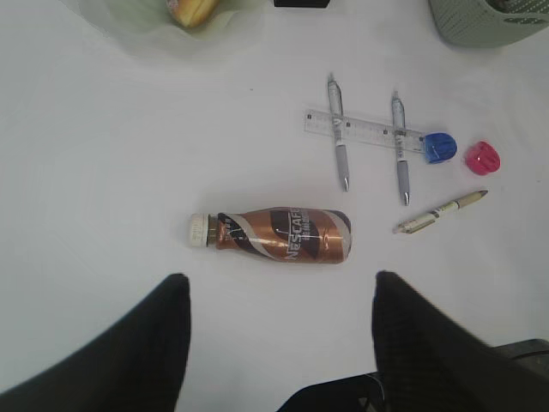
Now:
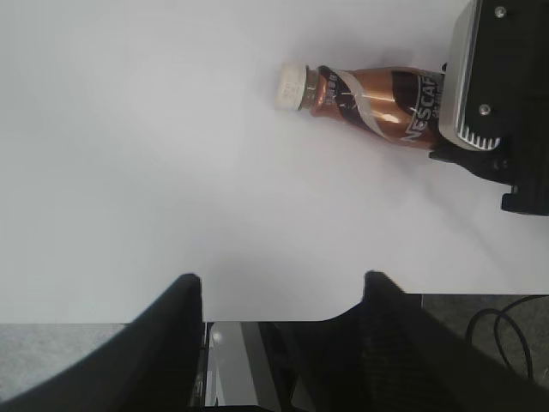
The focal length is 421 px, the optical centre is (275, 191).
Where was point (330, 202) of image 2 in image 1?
[244, 315]
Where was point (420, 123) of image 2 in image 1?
[295, 245]
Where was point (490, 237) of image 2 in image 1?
hidden
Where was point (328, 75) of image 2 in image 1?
[224, 219]
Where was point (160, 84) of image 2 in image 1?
[96, 242]
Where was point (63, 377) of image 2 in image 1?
on the gripper
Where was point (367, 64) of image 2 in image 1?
[256, 205]
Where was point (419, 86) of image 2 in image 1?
[289, 219]
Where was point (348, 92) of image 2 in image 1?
[239, 228]
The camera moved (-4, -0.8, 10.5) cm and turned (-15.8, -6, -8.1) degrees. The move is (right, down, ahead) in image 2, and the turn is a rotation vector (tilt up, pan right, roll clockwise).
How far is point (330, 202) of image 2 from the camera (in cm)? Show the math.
Match in image 1: (244, 315)
Lens distortion: small
Without the rotation = (244, 315) rotated by (15.8, 6, 8.1) degrees = (280, 193)
Parallax in x = 280 - 330 = -50 px
Pixels from centre = 280 - 275 = 5 px
Depth = (focal length * move right - pixels from centre * move ahead) / parallax = (421 * (-4) - 5 * 10.5) / (-50) = (-1684 - 52.5) / (-50) = -1736.5 / (-50) = 34.7 cm
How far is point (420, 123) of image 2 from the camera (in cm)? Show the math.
Match in image 1: (295, 245)
Lens distortion: small
Without the rotation = (295, 245) rotated by (15.8, 6, 8.1) degrees = (340, 134)
Parallax in x = 340 - 420 = -80 px
Pixels from centre = 340 - 275 = 65 px
Depth = (focal length * move right - pixels from centre * move ahead) / parallax = (421 * (-4) - 65 * 10.5) / (-80) = (-1684 - 682.5) / (-80) = -2366.5 / (-80) = 29.6 cm
